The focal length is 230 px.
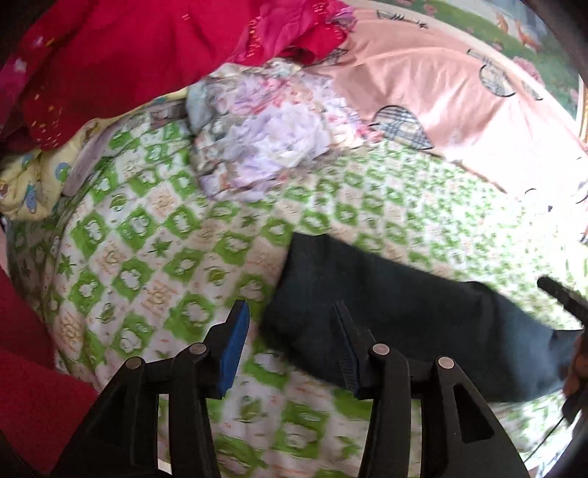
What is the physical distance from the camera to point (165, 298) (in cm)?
18.7

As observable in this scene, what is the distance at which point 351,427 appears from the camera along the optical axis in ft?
0.43

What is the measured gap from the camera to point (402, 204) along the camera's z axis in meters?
0.36

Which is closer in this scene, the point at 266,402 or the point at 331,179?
the point at 266,402

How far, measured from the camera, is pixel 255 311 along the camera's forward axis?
197 millimetres

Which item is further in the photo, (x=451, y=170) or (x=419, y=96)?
(x=451, y=170)

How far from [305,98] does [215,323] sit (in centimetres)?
42.5

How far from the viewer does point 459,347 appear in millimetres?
168

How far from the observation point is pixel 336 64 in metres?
0.43

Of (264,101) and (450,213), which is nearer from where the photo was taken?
(264,101)

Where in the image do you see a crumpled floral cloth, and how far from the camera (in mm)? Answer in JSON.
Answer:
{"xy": [272, 132], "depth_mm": 325}

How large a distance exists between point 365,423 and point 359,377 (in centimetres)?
12.5

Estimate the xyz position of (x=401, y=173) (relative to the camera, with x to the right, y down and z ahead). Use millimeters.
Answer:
(245, -160, 434)

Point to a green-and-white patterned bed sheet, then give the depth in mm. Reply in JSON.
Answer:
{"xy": [154, 257], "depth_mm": 217}

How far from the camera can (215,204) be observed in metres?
0.30

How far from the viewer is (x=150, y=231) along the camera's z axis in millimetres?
226

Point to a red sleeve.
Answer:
(29, 368)

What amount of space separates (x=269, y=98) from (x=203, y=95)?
11.4 centimetres

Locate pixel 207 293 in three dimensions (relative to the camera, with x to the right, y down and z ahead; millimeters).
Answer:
(-76, 44, 199)

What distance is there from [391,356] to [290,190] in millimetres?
304
